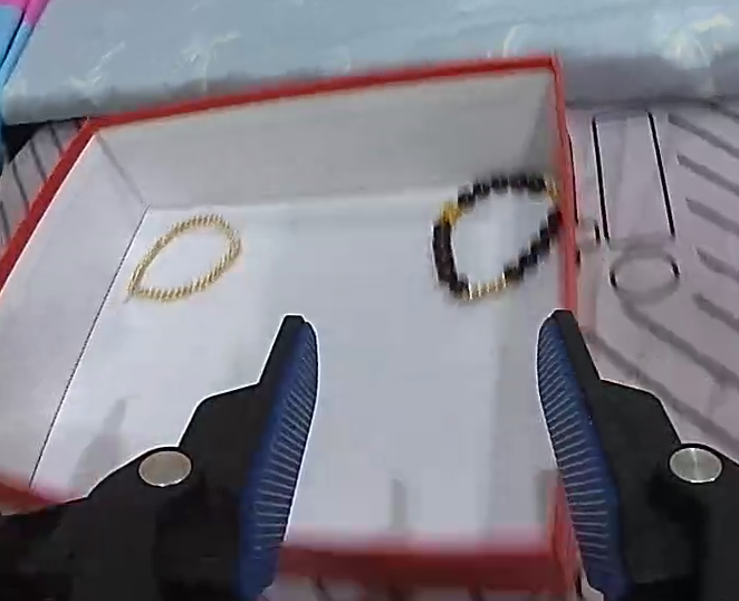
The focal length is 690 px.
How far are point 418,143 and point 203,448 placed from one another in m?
0.219

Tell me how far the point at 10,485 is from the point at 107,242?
16.3 centimetres

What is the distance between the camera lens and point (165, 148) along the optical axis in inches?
12.52

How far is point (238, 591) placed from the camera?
73 mm

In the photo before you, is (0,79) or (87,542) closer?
(87,542)

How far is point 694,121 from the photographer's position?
282 millimetres

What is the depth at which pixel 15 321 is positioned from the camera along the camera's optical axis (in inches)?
10.76

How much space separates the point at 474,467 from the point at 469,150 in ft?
0.437

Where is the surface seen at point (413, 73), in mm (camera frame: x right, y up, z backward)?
(17, 90, -263)

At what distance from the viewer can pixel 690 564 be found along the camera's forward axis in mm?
68

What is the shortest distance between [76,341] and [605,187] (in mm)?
251

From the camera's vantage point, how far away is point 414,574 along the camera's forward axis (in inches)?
7.08

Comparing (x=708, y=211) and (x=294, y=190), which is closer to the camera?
(x=708, y=211)

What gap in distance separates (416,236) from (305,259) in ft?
0.167

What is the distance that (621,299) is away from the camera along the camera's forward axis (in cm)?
24.7

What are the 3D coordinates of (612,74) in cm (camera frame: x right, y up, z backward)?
(11.0, 10.0, -28.8)

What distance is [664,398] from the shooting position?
0.220 metres

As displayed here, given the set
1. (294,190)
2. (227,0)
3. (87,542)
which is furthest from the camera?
(227,0)

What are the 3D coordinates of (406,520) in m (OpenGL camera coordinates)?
(0.011, -0.074, -0.224)

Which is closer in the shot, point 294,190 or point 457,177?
point 457,177

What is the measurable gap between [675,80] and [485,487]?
19.5 cm

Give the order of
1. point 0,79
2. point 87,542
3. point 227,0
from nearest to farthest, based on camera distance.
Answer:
1. point 87,542
2. point 227,0
3. point 0,79

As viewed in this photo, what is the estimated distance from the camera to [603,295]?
251 mm
